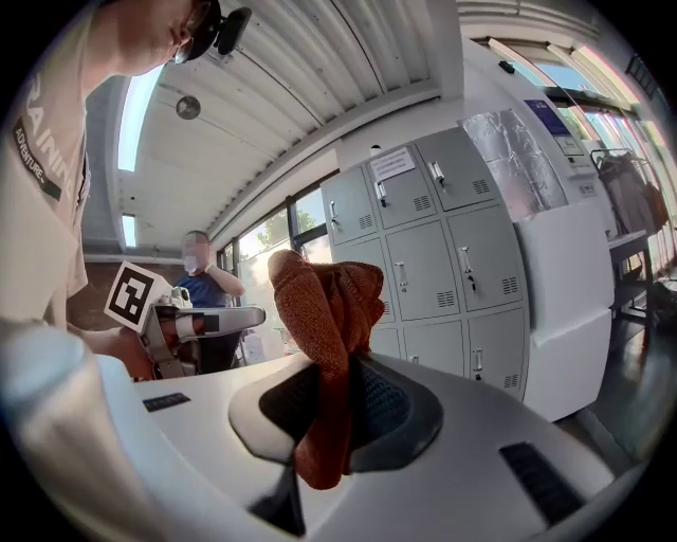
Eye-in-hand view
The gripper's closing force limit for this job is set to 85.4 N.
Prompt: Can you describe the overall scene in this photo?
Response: A wide, fisheye-style view shows an indoor room with a ribbed white ceiling, large windows and a bank of grey storage units. A gripper in the foreground holds a piece of fabric, while one person stands close by on the left and another is further back.

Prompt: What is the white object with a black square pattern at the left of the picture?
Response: A fiducial marker

Prompt: How distant is the spot at pixel column 273, row 215 from the rust-orange cloth at column 324, row 317 (centimeters)? Just the number.
Response: 270.7

Prompt: The rust-orange cloth at column 324, row 317 vs the spot at pixel column 373, row 183: is the first one farther from the camera?
Response: no

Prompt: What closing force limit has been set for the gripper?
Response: 85.4 N

Prompt: How far is the spot at pixel column 223, row 254 away from the spot at pixel column 373, row 183 (centimeters)? Just the number.
Response: 404.1

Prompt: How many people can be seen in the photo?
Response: Two people can be seen.

